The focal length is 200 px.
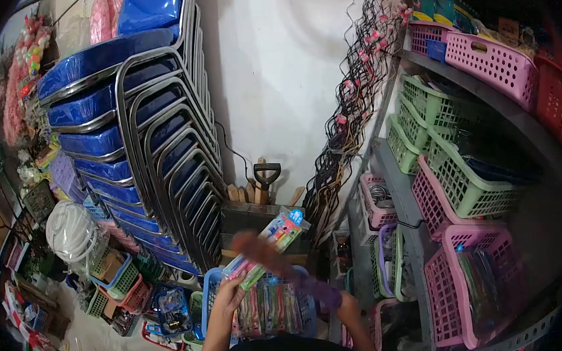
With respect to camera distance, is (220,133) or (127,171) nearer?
(127,171)

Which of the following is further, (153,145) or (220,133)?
(220,133)

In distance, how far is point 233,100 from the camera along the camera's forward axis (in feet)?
3.028

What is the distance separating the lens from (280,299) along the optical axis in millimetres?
738

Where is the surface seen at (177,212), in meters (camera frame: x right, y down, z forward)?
(-0.366, 0.132, 0.648)

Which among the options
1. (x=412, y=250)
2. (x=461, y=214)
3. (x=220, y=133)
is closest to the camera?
(x=461, y=214)

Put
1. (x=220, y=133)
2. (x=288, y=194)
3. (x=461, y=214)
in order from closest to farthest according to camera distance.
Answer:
(x=461, y=214) < (x=220, y=133) < (x=288, y=194)

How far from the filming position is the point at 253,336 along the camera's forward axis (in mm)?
576

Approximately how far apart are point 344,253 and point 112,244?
156.1 centimetres

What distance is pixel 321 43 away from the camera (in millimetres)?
715

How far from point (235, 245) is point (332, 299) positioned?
289 millimetres

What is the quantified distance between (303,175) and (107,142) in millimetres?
990

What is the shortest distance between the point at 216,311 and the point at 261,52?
924 mm

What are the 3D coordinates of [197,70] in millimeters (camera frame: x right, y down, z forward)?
(-315, -399, 652)

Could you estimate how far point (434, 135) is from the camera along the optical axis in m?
0.459

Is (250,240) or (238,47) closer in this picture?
(250,240)

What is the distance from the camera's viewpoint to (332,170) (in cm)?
101.2

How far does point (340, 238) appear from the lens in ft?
4.679

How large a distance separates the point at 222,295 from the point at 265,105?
81.0 centimetres

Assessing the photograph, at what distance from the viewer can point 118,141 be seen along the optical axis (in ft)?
1.143

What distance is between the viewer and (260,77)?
2.715 feet

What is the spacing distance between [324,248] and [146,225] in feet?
4.459

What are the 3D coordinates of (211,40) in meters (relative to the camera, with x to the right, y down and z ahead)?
(-0.306, -0.598, 0.716)
